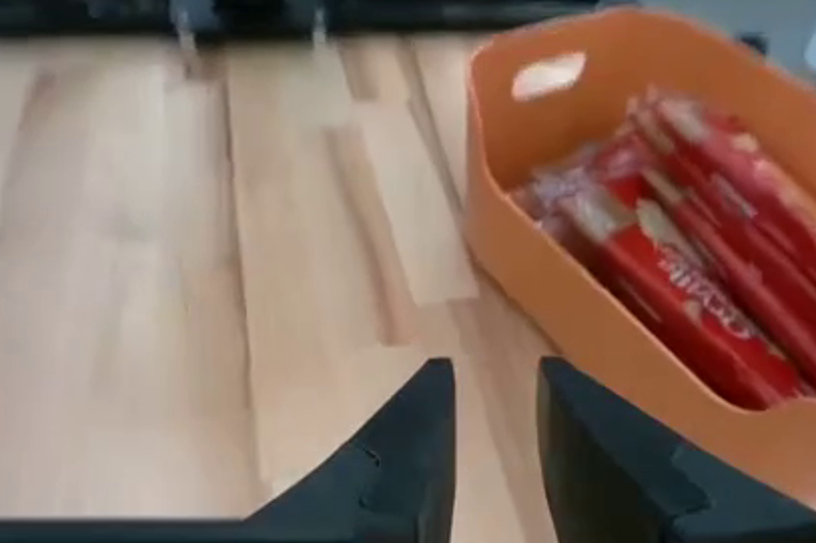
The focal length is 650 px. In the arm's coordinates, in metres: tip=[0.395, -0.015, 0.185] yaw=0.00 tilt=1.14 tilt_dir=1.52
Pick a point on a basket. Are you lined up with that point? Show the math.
Basket: pixel (646, 315)
Where the gripper would land if lowered vertically: below the image
Gap right in the image ≈ 0.104 m
Gap up in the image ≈ 0.139 m
Image right, in the arm's axes = (cos(yaw), sin(yaw)) = (cos(0.00), sin(0.00)) = (1.000, 0.000)
Image up, in the arm's axes = (-sin(yaw), cos(yaw)) = (0.000, 1.000)
Move = gap right · image right + gap up · image up = 0.104 · (1.000, 0.000) + 0.139 · (0.000, 1.000) = (0.104, 0.139) m
Target = tip + move = (0.395, -0.015) + (0.104, 0.139) = (0.499, 0.124) m
Length of the move = √(0.104² + 0.139²) = 0.174 m
Lined up (within 0.02 m)? 0.174 ≥ 0.02, so no
